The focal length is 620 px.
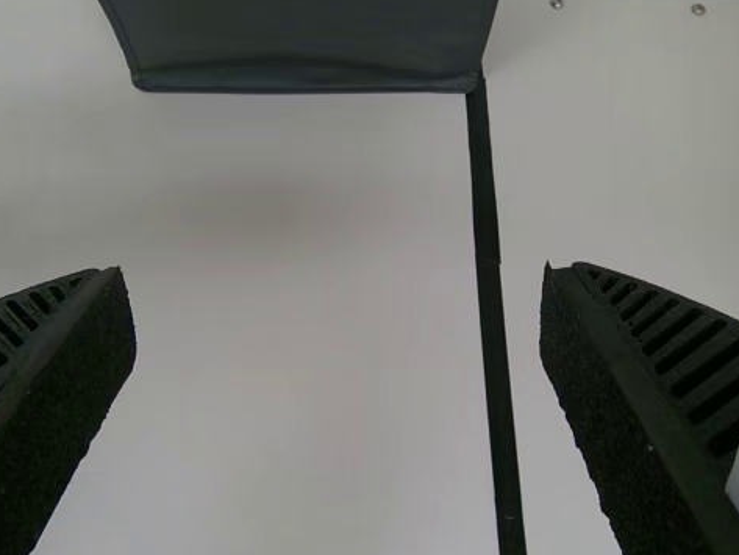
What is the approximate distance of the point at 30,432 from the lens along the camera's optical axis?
0.082 meters

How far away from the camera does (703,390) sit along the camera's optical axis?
0.258 ft

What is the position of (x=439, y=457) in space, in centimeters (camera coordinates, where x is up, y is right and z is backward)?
(-12.0, 4.7, -41.6)

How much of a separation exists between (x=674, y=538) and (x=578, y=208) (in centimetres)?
45.0

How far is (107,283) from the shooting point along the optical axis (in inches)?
4.18

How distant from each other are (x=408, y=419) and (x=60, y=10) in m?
0.478

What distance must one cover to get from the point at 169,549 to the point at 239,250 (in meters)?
0.205

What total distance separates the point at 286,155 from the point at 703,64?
393 mm

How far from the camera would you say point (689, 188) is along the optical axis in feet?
1.639

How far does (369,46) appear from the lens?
47.3 cm

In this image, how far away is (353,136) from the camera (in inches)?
19.98

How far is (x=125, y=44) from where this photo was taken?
1.570 feet

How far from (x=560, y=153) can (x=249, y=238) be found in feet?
0.870

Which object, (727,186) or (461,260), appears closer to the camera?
(461,260)

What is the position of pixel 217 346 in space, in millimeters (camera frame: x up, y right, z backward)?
(-48, -107, -440)

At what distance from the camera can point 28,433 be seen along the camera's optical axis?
8.1 cm

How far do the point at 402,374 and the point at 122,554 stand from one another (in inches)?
8.24

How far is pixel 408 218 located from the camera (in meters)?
0.481

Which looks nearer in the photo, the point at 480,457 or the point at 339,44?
the point at 480,457

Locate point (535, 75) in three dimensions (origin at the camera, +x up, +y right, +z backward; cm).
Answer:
(18.1, 14.8, -53.7)

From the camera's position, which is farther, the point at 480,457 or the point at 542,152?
the point at 542,152

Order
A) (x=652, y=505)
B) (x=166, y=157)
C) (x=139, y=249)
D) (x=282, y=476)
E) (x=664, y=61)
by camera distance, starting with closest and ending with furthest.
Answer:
(x=652, y=505) → (x=282, y=476) → (x=139, y=249) → (x=166, y=157) → (x=664, y=61)

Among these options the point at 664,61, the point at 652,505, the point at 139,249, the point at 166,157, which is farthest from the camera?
the point at 664,61
